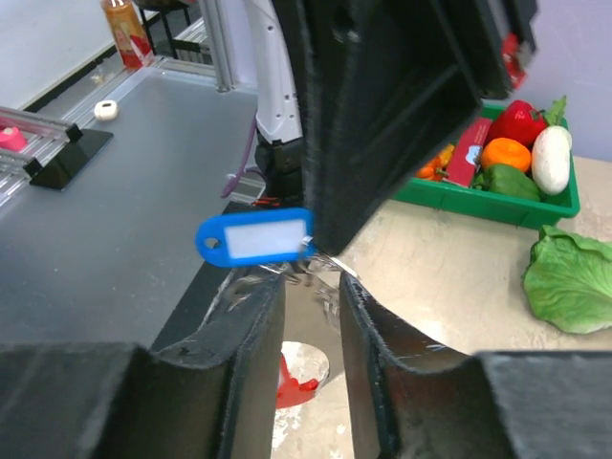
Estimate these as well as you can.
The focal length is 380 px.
direction to move the blue plastic key tag to reach the green lettuce leaf, left or right: right
toward the blue plastic key tag, the camera-relative depth direction for the green lettuce leaf: closer
